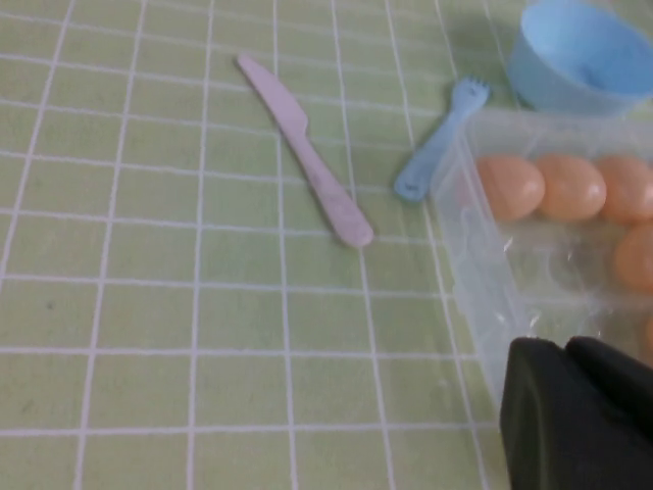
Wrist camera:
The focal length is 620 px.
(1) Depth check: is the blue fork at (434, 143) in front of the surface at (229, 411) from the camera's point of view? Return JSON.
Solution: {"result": false}
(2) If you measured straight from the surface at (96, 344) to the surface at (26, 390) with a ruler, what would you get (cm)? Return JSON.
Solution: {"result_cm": 3.7}
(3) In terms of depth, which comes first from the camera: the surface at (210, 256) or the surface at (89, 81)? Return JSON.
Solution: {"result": "surface at (210, 256)"}
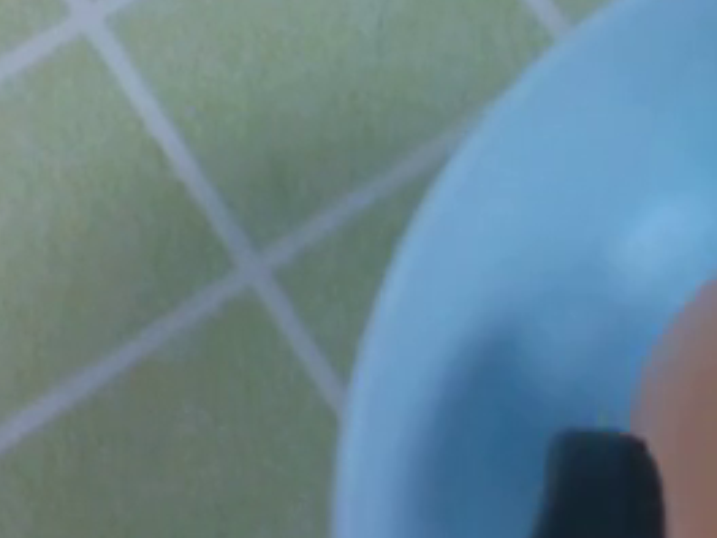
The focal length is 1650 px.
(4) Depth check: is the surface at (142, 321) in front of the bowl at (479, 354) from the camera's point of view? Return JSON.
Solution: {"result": false}
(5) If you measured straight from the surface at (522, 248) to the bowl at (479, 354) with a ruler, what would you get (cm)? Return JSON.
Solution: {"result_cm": 1.3}
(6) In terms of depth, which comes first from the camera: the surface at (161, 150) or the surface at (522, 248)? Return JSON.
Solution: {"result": "surface at (522, 248)"}
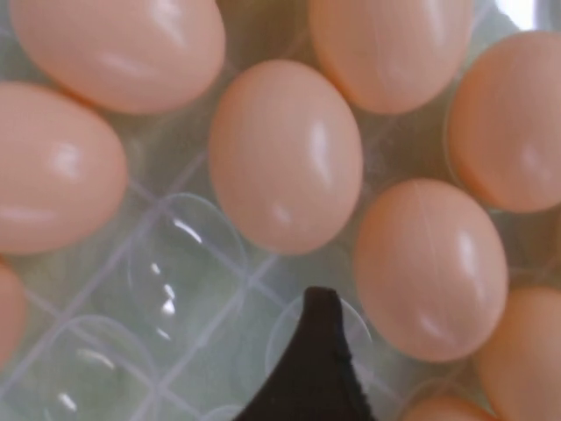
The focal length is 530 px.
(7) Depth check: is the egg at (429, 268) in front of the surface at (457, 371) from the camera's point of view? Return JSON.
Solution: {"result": true}
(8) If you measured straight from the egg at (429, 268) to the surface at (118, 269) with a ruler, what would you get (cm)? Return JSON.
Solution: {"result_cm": 10.4}
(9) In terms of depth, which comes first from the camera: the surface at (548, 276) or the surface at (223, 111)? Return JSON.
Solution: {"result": "surface at (223, 111)"}
